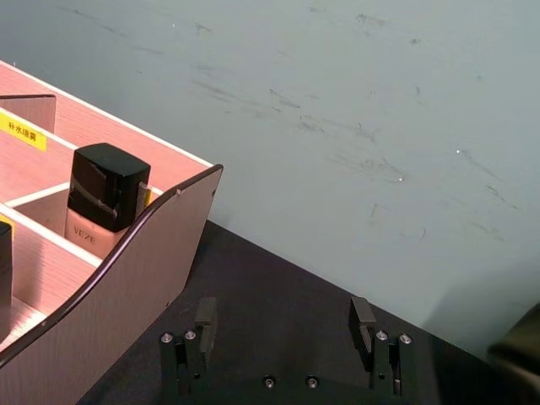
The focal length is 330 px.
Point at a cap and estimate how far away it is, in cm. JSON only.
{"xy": [110, 176], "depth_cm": 18.5}
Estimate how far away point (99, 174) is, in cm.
18.7
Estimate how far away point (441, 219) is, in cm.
37.1
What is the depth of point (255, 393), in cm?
10.1
